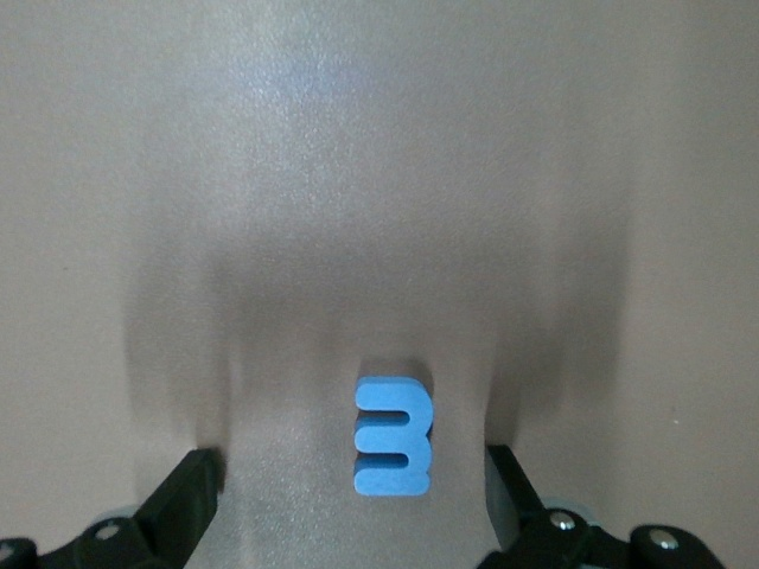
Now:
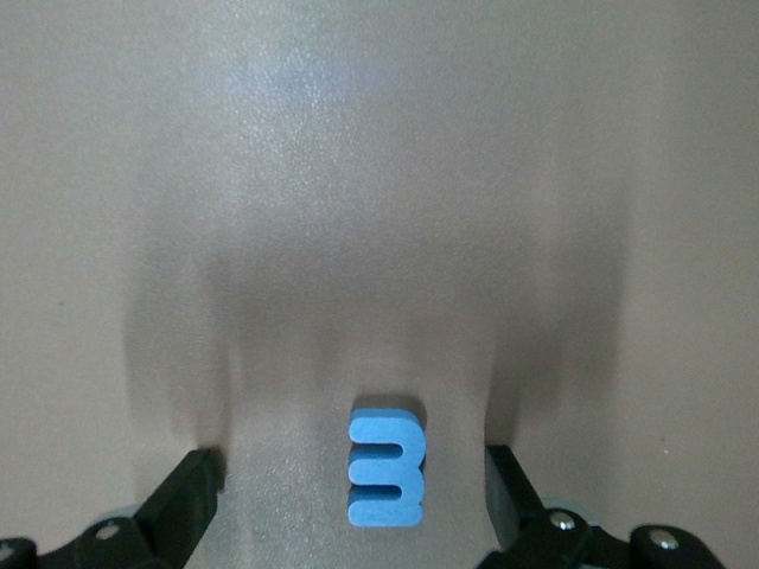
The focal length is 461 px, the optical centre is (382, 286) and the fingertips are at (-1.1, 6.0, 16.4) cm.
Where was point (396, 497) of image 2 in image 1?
[403, 465]
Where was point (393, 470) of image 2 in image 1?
[400, 437]
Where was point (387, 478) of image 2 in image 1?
[393, 446]
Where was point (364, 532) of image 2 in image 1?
[370, 503]
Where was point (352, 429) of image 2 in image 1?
[359, 396]
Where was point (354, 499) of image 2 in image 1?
[360, 468]
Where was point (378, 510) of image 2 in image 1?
[385, 478]
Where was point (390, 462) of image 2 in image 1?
[397, 430]
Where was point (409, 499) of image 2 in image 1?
[416, 468]
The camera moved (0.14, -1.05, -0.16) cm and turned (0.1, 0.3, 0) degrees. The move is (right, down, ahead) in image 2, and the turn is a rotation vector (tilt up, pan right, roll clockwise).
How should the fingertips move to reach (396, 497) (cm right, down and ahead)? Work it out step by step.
Same point in image 1: (403, 465)
Lens distortion: small
Corrected for the turn = (403, 465) rotated by (-0.1, -0.3, 0) degrees = (401, 466)
Shift in y = 466 - 497 = -31 px
Pixels from centre = 466 - 286 = 180 px
Depth = (focal length × move down - pixels from centre × move ahead) / shift = (461 × (-1.05) - 180 × (-0.16)) / (-31) = (-484.05 - (-28.8)) / (-31) = -455.25 / (-31) = 14.7 cm
Right of the camera = (x - centre x) × depth / focal length = (396 - 382) × 14.7 / 461 = 0.4 cm
Down from the camera = (y - centre y) × depth / focal length = (497 - 286) × 14.7 / 461 = 6.7 cm
Offset = (right, down, depth) - fingertips = (0.4, 6.7, 14.7) - (-1.1, 6.0, 16.4) = (1.5, 0.7, -1.7) cm
Would the fingertips close on that exact spot? yes
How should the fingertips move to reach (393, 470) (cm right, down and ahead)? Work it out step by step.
Same point in image 1: (400, 437)
Lens distortion: small
Corrected for the turn = (400, 437) rotated by (-0.1, -0.3, 0) degrees = (398, 438)
Shift in y = 438 - 470 = -32 px
Pixels from centre = 438 - 286 = 152 px
Depth = (focal length × move down - pixels from centre × move ahead) / shift = (461 × (-1.05) - 152 × (-0.16)) / (-32) = (-484.05 - (-24.32)) / (-32) = -459.73 / (-32) = 14.4 cm
Right of the camera = (x - centre x) × depth / focal length = (393 - 382) × 14.4 / 461 = 0.3 cm
Down from the camera = (y - centre y) × depth / focal length = (470 - 286) × 14.4 / 461 = 5.7 cm
Offset = (right, down, depth) - fingertips = (0.3, 5.7, 14.4) - (-1.1, 6.0, 16.4) = (1.4, -0.3, -2.0) cm
Would the fingertips close on that exact spot? yes
